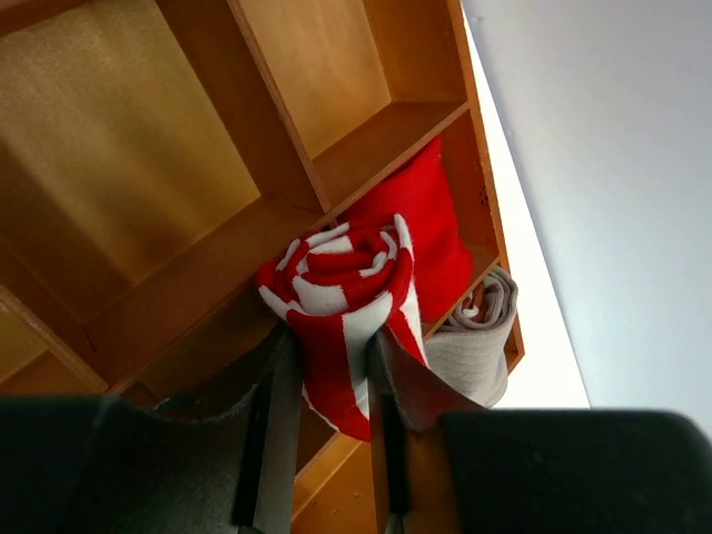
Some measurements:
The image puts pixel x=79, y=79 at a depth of 5.1 in.
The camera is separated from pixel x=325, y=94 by 7.3 in.
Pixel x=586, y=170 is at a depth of 11.1 in.
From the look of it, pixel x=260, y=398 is 3.1 in from the camera.
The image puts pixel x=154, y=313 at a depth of 5.5 in.
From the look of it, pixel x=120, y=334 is 5.4 in from the camera.
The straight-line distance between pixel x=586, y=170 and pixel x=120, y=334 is 11.1 in.
